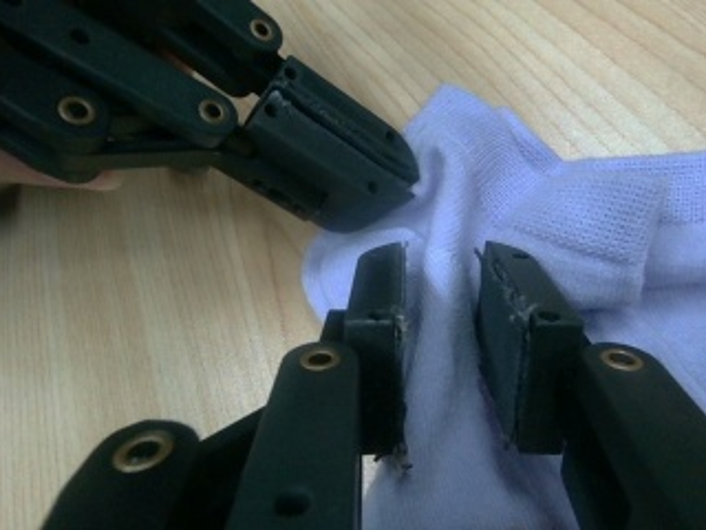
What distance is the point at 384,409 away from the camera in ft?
0.236

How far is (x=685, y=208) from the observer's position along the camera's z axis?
0.083m

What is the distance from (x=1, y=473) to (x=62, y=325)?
43 millimetres

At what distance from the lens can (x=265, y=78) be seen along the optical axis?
10.9 centimetres

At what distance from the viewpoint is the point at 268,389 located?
0.406ft

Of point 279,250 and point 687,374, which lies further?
point 279,250

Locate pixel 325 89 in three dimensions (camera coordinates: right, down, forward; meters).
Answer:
(-0.006, -0.039, 0.107)

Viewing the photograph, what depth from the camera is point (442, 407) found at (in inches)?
3.21

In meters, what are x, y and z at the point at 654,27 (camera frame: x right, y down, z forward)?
(0.086, -0.068, 0.129)

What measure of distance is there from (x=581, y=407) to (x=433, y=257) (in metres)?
0.040

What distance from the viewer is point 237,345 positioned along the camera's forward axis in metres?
0.132

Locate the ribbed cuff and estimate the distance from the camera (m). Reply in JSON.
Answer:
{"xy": [634, 221], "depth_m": 0.079}

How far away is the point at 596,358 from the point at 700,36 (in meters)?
0.114

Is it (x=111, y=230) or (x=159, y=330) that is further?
(x=111, y=230)

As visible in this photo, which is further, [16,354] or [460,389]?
[16,354]

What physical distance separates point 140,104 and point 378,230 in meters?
0.052

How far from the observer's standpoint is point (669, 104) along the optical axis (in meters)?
0.118

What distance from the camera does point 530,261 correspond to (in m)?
0.082
